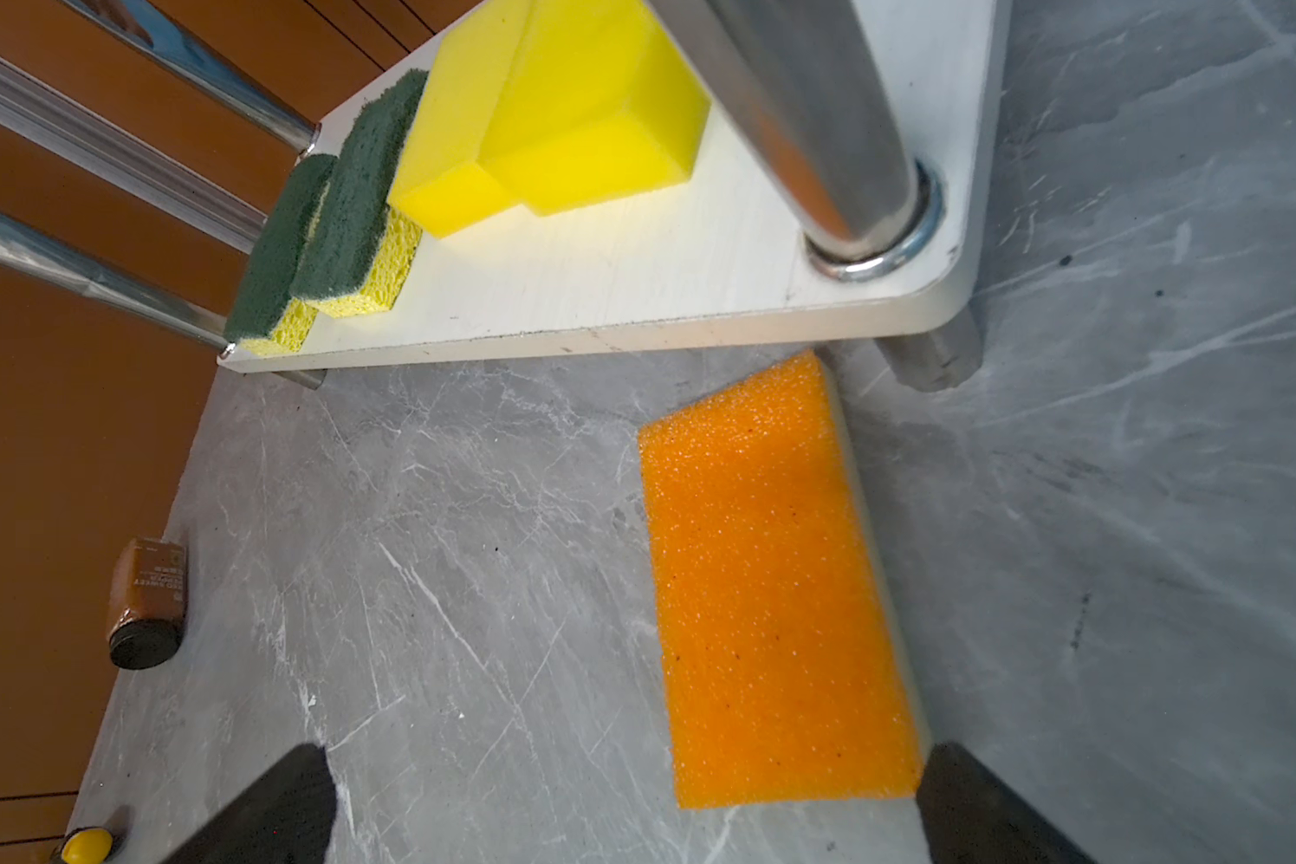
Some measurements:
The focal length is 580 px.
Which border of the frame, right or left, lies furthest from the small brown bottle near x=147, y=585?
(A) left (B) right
B
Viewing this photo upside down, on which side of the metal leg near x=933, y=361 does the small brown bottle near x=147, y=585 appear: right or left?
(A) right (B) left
A
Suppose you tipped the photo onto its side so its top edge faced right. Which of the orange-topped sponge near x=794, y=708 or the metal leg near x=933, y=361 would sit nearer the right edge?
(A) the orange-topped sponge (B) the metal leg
B
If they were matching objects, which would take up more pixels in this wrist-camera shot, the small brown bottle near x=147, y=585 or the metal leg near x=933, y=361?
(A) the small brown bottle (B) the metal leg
B
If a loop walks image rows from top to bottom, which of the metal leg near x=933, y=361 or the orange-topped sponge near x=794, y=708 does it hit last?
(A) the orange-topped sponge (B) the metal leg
A
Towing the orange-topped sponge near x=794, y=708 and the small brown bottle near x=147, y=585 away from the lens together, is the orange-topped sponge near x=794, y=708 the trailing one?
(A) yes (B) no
A
